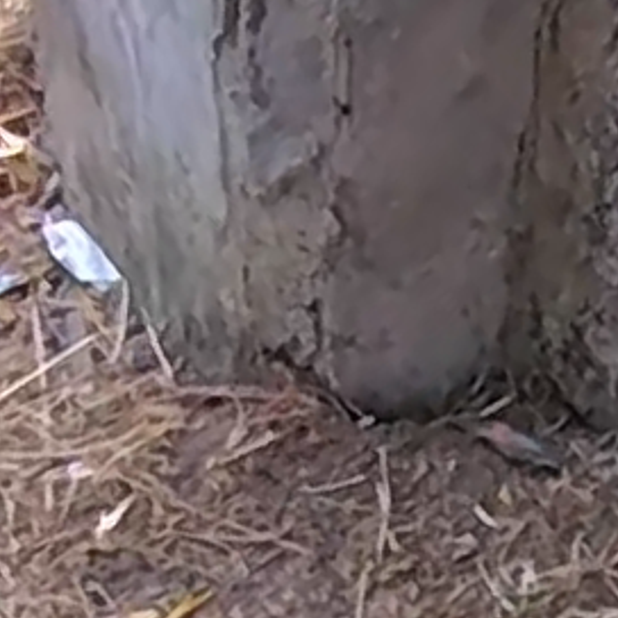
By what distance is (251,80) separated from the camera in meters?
1.18

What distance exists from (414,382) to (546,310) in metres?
0.15

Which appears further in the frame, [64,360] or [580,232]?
[64,360]

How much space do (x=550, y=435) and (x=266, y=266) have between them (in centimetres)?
30.6

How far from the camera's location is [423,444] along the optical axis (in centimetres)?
124.0

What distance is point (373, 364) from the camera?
128.7 cm

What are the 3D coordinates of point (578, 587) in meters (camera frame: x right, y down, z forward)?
(0.221, 0.229, 1.115)

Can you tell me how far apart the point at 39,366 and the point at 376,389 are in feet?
1.24

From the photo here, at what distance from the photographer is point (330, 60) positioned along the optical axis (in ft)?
3.67

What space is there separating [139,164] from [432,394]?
1.361 feet

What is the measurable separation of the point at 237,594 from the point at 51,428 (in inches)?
11.66

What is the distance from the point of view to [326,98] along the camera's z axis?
1138 mm

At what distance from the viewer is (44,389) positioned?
4.611 ft

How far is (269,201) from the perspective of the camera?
1.21 meters

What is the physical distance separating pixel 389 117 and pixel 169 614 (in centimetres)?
46.0

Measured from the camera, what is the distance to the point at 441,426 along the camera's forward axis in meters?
1.26

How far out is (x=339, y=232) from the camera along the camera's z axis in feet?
3.93

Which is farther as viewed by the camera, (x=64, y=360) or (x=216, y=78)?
(x=64, y=360)

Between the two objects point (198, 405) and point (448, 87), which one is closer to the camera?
point (448, 87)

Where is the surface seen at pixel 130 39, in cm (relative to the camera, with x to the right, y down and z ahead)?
(-18.0, -27.2, 139.6)

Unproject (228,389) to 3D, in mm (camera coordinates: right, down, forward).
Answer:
(-79, 79, 1337)
